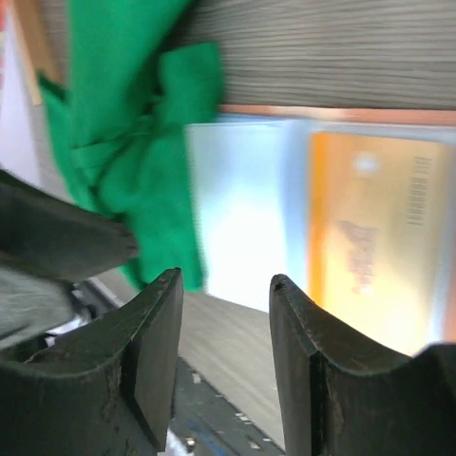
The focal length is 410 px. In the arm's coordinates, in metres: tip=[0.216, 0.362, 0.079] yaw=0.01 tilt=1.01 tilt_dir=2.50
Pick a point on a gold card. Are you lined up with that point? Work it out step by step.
Gold card: pixel (378, 176)
Spot straight below the gripper: (325, 247)
Gap right in the picture: about 0.021 m
Gap up in the picture: about 0.035 m
Picture right, in the arm's axes = (cos(yaw), sin(yaw)) = (cos(0.01), sin(0.01)) = (1.000, 0.010)
Picture up, in the arm's axes = (-sin(yaw), cos(yaw)) = (-0.010, 1.000)
Move = gap right * picture right + gap up * picture up = 0.021 * (1.000, 0.010) + 0.035 * (-0.010, 1.000) = (0.021, 0.035) m
Goal = tip + move = (0.216, 0.362) + (0.021, 0.035) = (0.237, 0.397) m
Distance to move = sqrt(0.021^2 + 0.035^2) = 0.041 m
Lined up (within 0.02 m)? 0.041 >= 0.02, so no
